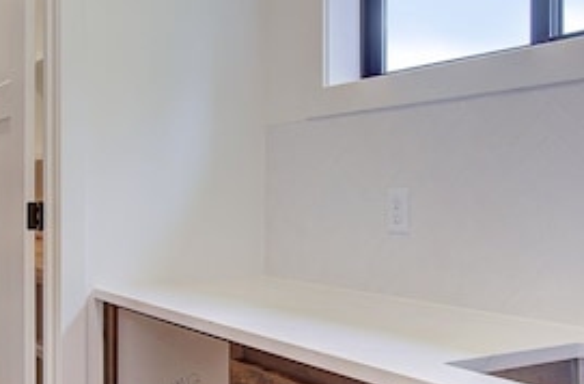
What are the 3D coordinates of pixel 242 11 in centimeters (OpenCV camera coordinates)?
(-17, -59, 229)

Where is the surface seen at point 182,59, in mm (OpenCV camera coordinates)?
(-346, -412, 2139)

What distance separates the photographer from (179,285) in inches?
80.7

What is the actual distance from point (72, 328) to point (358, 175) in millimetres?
912

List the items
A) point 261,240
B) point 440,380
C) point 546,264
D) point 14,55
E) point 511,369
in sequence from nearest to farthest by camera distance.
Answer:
point 440,380 → point 511,369 → point 546,264 → point 14,55 → point 261,240

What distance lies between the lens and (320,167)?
2122 millimetres

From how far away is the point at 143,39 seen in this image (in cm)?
205

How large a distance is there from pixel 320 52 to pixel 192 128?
44 centimetres

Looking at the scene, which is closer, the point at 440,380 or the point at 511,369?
the point at 440,380

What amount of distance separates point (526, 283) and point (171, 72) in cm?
113

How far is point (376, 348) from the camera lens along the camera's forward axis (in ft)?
4.18

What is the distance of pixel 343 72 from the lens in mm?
2142

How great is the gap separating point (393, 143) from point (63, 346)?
1057 millimetres

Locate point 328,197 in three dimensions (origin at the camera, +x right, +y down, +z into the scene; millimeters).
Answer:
(93, 16, 2091)

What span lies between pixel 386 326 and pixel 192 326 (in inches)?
16.2

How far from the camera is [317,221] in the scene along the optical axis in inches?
83.8

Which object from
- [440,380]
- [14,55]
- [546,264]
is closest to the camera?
[440,380]

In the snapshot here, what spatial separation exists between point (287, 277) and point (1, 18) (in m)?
1.21

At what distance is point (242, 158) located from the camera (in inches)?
90.1

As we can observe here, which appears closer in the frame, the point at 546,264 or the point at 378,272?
the point at 546,264

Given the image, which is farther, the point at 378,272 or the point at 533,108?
the point at 378,272

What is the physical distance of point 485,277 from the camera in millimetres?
1727

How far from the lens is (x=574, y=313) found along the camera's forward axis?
1.57m
